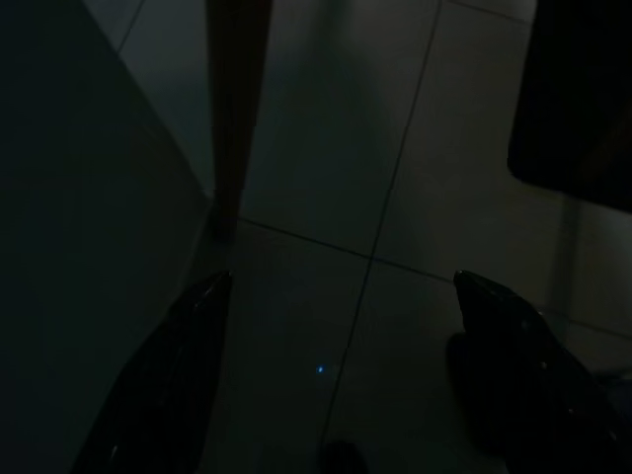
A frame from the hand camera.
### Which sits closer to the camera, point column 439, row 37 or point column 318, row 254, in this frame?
point column 318, row 254

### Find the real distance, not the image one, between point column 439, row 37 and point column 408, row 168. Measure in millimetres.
306

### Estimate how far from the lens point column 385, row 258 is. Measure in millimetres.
666

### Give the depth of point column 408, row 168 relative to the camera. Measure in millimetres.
709

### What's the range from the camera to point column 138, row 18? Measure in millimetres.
760

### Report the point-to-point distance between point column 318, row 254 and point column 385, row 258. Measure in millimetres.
113

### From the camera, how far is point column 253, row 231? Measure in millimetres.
669

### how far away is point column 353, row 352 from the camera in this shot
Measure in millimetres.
630

